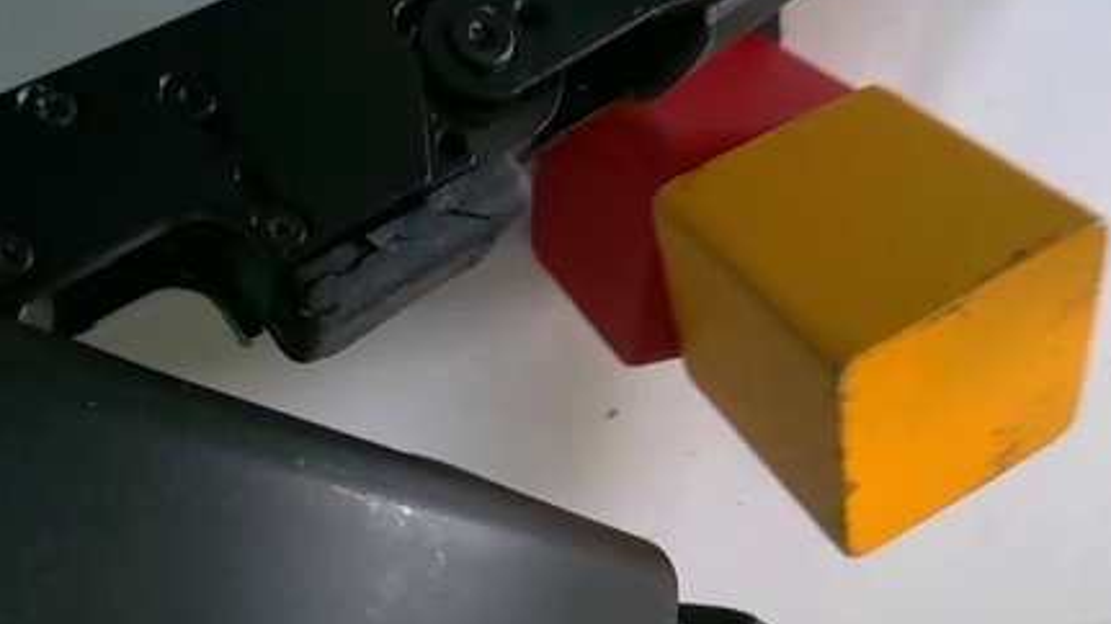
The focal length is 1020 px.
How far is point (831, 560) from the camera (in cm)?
35.5
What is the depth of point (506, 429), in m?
0.25
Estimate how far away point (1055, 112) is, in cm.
27.7
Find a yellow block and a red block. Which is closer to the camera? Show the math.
Yellow block: pixel (882, 310), depth ≈ 13.2 cm
Red block: pixel (614, 212), depth ≈ 17.7 cm
Depths: 13.2 < 17.7
Closer: yellow block
